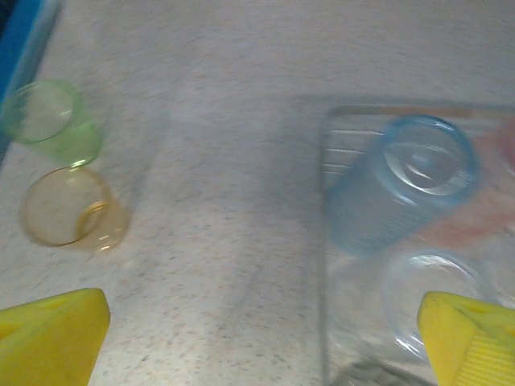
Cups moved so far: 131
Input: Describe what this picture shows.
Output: Several translucent colored cups sit on a speckled countertop, some standing loose at the left and others in a clear rack or tray at the right, with yellow gripper fingers at the bottom edges.
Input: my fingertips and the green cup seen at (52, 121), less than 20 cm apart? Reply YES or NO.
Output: NO
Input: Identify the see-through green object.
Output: It is a translucent green cup.
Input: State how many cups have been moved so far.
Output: 131 cups
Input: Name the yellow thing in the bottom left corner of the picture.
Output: A gripper finger
